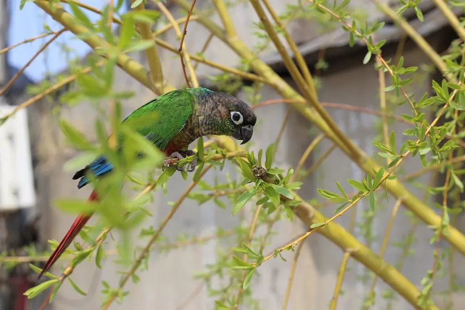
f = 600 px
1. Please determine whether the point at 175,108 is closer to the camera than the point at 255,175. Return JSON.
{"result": false}
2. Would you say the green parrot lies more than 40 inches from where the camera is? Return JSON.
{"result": false}
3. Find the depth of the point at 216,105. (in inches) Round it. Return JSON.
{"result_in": 21}
